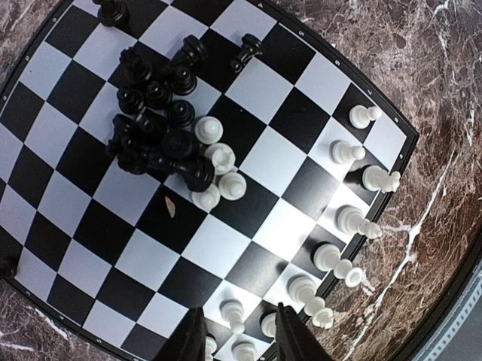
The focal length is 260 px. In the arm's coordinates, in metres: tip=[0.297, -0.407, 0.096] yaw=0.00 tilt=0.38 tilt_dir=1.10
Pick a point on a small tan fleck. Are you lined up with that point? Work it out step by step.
Small tan fleck: pixel (171, 205)
Where the gripper would land: (221, 260)
Offset right in the image: about -0.029 m
Offset up in the image: about 0.036 m
Image right, in the arm's axes = (cos(yaw), sin(yaw)) = (cos(0.00), sin(0.00)) = (1.000, 0.000)
Image up, in the arm's axes = (-sin(yaw), cos(yaw)) = (0.000, 1.000)
Move = offset right * image right + offset up * image up = -0.029 * (1.000, 0.000) + 0.036 * (0.000, 1.000) = (-0.029, 0.036) m
Target = tip + move = (0.297, -0.407) + (-0.029, 0.036) = (0.268, -0.371) m
Length of the move = sqrt((-0.029)^2 + 0.036^2) = 0.046 m
Lined up (within 0.02 m)? 0.046 >= 0.02, so no
